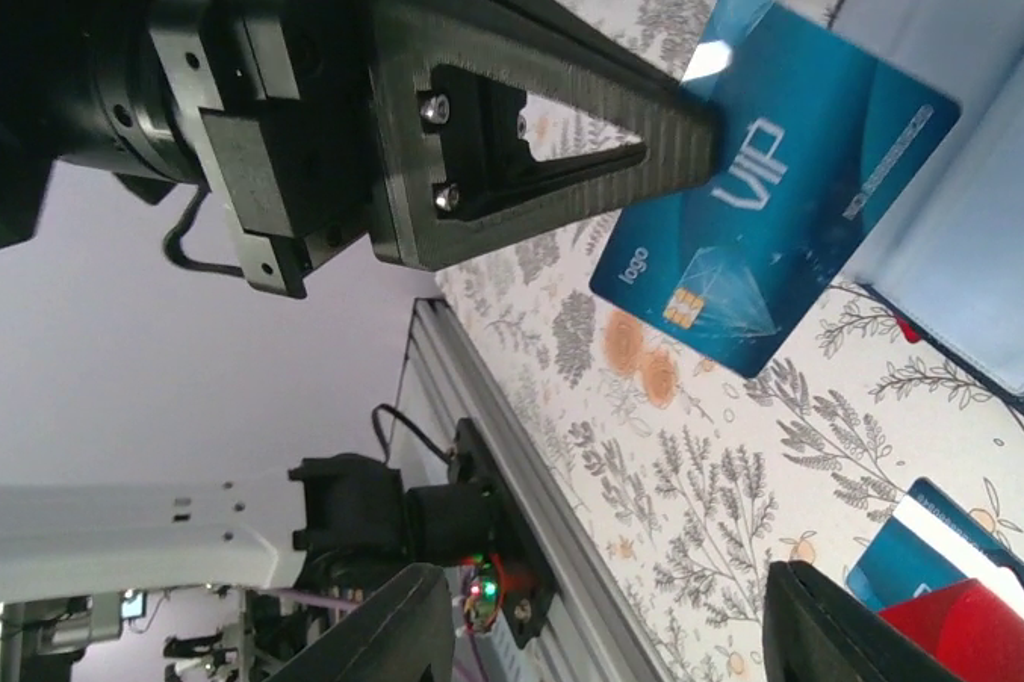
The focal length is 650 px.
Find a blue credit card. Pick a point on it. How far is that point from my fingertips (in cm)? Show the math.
Where the fingertips would meet: at (616, 596), depth ≈ 9.5 cm
Blue credit card: at (726, 253), depth ≈ 16.0 cm
Ahead = object depth − fingertip depth = 16.0 − 9.5 = 6.5 cm
Right of the fingertips ≈ 2.8 cm
Down from the fingertips ≈ -6.2 cm
Total distance = √(ahead² + right² + down²) = √(6.5² + 2.8² + (-6.2)²) = 9.4 cm
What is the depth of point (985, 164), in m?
0.19
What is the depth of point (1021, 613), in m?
0.19
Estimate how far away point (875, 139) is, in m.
0.13
